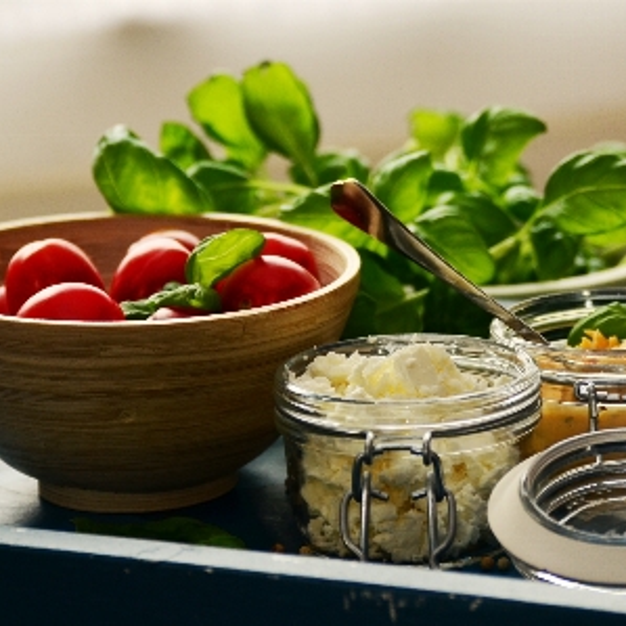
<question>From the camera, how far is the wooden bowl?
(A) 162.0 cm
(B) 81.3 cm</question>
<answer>B</answer>
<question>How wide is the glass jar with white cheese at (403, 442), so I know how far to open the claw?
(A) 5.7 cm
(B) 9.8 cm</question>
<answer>B</answer>
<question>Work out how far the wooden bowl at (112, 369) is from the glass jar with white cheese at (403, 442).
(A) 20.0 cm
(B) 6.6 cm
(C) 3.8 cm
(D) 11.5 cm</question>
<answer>D</answer>
